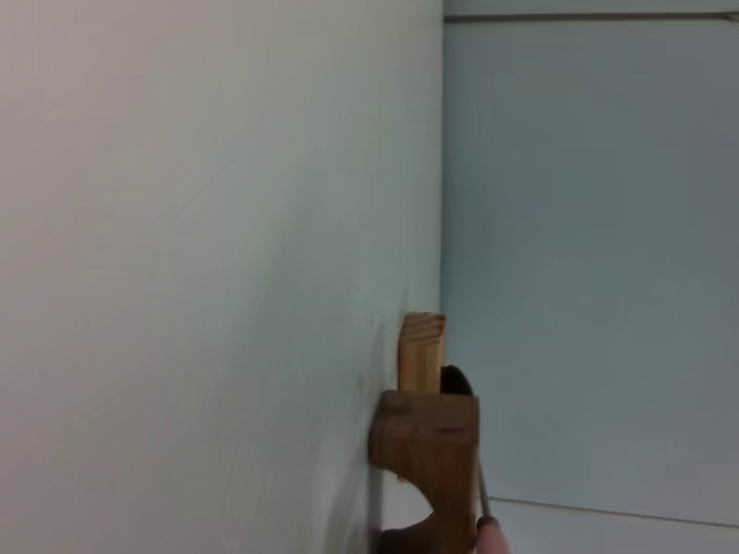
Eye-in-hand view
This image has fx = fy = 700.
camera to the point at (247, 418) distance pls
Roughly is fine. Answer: That's 9 cm.
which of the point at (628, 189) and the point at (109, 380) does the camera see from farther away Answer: The point at (628, 189) is further.
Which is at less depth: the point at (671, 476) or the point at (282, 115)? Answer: The nearer one is the point at (282, 115).
